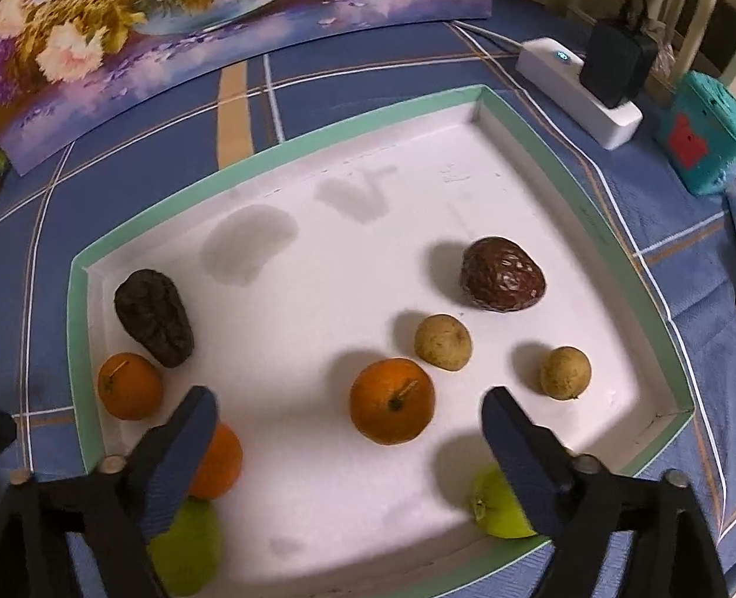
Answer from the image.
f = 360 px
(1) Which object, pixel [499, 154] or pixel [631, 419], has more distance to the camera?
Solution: pixel [499, 154]
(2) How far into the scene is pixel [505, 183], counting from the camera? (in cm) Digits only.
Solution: 20.2
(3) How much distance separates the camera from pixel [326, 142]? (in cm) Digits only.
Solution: 19.6
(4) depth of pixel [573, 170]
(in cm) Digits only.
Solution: 20.5
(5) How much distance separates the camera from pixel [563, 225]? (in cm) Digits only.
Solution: 18.8
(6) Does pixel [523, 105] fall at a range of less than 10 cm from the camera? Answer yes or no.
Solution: no
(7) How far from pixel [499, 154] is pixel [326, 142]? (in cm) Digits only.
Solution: 11.1
